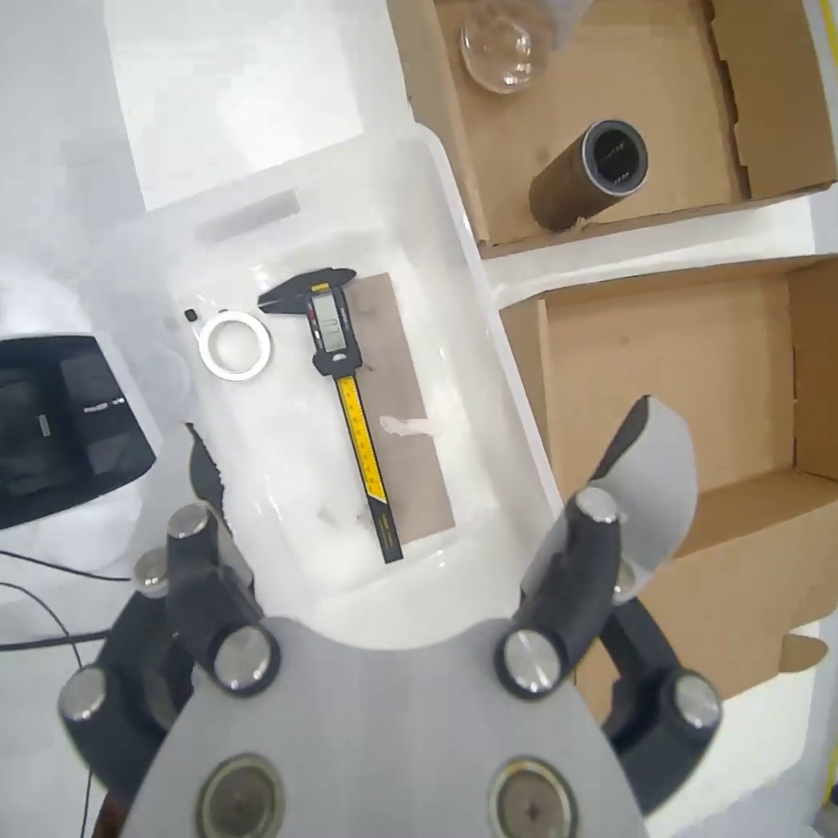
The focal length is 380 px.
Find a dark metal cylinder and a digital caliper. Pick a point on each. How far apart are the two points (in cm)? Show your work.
Dark metal cylinder: at (590, 174), depth ≈ 23.2 cm
Digital caliper: at (350, 397), depth ≈ 28.7 cm
Gap across the image ≈ 20.9 cm
Depth gap = 28.7 − 23.2 = 5.5 cm
Distance = √(gap across the image² + depth gap²) = √(20.9² + 5.5²) = 21.6 cm
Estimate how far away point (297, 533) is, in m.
0.303
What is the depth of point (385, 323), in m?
0.294
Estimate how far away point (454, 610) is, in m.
0.332
